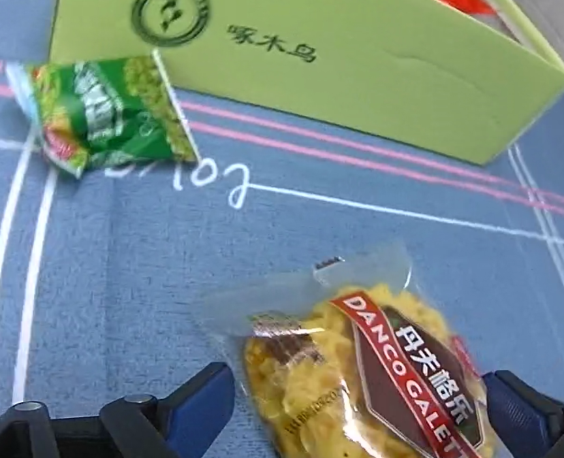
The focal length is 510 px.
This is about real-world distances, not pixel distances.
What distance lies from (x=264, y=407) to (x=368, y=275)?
0.087 meters

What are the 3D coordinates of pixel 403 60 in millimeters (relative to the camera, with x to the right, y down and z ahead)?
(59, -87, 243)

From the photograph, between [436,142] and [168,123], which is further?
[436,142]

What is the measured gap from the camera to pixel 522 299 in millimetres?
260

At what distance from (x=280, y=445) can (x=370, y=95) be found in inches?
7.30

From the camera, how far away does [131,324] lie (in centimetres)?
16.3

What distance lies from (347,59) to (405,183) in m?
0.078

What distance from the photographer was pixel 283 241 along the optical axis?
21.3 cm

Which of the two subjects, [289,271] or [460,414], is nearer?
[460,414]

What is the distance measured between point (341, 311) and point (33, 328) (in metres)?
0.099

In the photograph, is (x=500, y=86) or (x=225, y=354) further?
(x=500, y=86)

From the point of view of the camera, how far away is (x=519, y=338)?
240 millimetres

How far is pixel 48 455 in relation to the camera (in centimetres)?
7.6

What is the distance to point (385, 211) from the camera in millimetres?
252

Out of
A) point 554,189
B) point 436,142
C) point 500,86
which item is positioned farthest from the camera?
point 554,189

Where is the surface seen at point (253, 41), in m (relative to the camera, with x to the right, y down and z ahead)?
(-0.015, -0.086, 0.224)

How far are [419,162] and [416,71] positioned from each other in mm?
62

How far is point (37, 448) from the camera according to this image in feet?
0.255

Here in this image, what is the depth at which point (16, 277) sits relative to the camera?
0.504ft

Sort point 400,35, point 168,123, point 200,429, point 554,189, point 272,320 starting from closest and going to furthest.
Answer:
point 200,429 < point 272,320 < point 168,123 < point 400,35 < point 554,189

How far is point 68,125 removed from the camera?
6.74 inches

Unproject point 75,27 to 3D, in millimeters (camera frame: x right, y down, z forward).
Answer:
(-94, -88, 200)

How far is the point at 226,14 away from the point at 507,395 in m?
0.186
